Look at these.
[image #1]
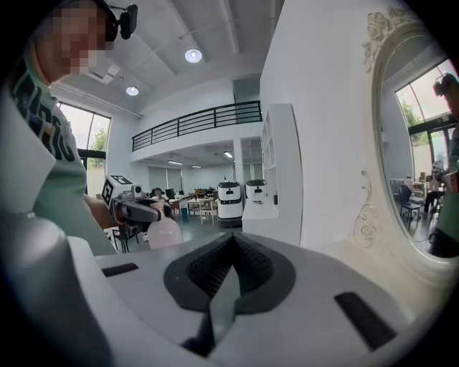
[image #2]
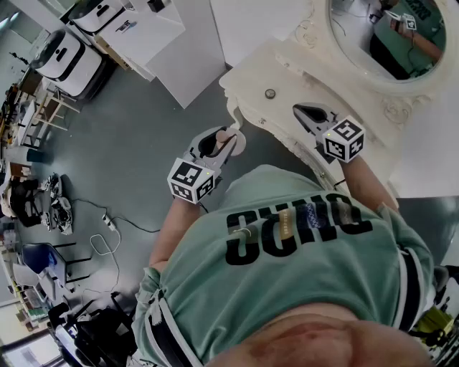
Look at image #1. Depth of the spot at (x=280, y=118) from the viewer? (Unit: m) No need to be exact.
approx. 1.0 m
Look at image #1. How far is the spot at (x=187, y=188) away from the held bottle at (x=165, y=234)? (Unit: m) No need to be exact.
approx. 7.5 m
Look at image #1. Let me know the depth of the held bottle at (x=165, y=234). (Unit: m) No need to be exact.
approx. 0.2 m
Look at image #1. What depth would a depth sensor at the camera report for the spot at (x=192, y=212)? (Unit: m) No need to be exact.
approx. 3.7 m
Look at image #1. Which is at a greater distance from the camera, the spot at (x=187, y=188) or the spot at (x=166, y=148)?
the spot at (x=187, y=188)
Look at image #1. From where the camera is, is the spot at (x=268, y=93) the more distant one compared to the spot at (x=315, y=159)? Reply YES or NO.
YES
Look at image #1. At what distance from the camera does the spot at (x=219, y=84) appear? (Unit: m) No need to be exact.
approx. 3.4 m
